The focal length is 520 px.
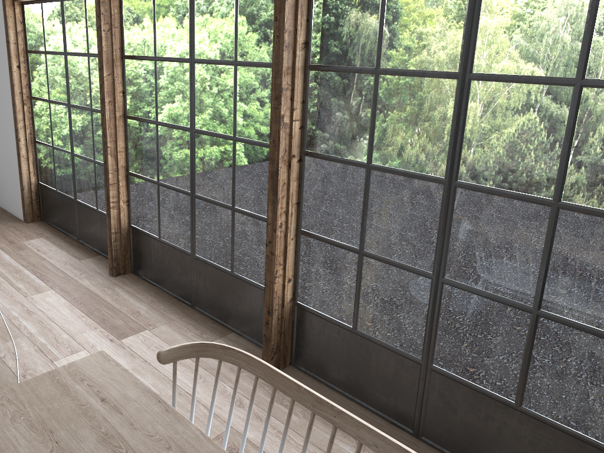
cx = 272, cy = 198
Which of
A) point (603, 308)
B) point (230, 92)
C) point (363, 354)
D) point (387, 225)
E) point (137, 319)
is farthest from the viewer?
point (137, 319)

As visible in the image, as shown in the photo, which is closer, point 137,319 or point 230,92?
point 230,92

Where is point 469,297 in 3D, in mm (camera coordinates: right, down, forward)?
(833, 417, 2198)

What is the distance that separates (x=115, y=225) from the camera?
4.08m

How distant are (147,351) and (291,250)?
112cm

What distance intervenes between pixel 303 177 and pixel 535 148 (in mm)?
1158

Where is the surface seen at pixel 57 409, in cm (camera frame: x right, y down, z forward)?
(-62, 61, 151)

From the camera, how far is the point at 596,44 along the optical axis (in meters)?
1.73

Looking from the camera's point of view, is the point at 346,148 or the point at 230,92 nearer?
the point at 346,148

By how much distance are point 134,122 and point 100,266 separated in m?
1.31

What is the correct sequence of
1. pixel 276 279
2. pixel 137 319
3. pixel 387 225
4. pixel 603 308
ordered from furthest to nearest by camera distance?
1. pixel 137 319
2. pixel 276 279
3. pixel 387 225
4. pixel 603 308

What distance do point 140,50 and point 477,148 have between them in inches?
97.6

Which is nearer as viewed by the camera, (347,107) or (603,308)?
(603,308)

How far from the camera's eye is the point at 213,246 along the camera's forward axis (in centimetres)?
341

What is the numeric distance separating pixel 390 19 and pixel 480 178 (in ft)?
2.56

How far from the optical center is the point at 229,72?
119 inches

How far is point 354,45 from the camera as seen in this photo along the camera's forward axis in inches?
94.1

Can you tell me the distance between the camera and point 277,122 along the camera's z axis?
103 inches

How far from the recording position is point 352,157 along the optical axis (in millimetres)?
2502

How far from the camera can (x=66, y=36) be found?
4369mm

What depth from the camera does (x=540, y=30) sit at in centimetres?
184

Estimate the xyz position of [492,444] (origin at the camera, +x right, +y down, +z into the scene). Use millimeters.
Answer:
(948, 1055, 2236)

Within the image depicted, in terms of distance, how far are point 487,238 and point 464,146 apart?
1.25 feet
